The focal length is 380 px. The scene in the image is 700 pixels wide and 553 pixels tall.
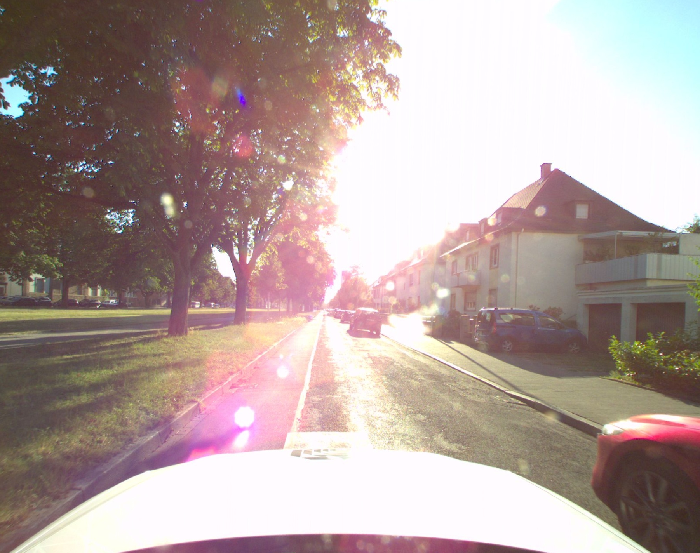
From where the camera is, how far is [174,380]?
650 cm

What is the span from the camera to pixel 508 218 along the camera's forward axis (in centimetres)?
2840

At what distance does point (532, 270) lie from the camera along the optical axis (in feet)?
82.9

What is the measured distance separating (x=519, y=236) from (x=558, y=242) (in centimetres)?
247

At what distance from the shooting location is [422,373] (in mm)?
9821

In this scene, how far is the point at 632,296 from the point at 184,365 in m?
16.5

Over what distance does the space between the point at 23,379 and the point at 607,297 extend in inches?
772

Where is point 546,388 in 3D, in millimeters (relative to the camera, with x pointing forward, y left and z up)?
(8800, -4413, -2534)

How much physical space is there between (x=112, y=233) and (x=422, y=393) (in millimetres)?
15433

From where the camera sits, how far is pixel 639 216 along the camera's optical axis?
2678 cm

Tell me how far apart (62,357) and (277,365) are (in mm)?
5234

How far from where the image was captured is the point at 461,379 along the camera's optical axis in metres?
9.93

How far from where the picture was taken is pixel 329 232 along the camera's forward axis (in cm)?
2766

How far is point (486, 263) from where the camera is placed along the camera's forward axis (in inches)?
1144

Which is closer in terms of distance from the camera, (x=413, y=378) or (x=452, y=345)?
(x=413, y=378)

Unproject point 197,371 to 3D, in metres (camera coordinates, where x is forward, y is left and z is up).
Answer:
(7.55, 3.22, -1.99)

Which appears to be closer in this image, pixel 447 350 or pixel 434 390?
pixel 434 390

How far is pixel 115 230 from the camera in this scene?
15.5m

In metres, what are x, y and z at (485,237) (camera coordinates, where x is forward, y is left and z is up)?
(28.16, -9.55, 2.68)

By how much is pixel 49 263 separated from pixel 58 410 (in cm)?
3642

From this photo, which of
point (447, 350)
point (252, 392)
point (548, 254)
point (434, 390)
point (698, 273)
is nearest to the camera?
point (252, 392)

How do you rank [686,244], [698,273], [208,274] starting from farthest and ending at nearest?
[208,274] > [686,244] > [698,273]

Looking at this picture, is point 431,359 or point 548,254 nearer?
point 431,359
